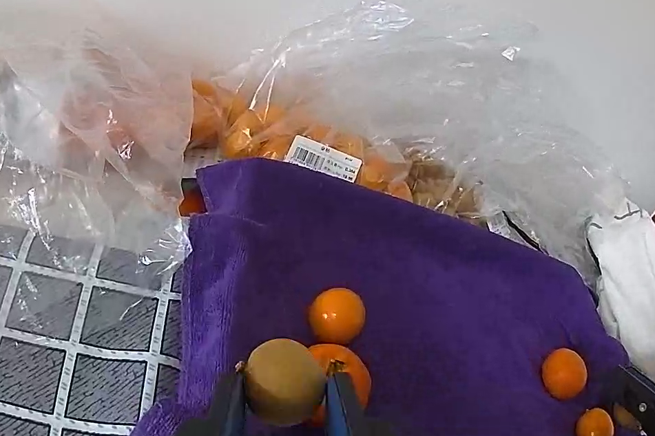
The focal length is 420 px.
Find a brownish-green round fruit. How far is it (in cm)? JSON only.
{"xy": [284, 382], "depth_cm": 11.5}
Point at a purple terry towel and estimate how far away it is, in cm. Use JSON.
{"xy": [468, 310], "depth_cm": 30.2}
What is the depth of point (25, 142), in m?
0.21
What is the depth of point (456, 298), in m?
0.31
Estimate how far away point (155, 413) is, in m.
0.14
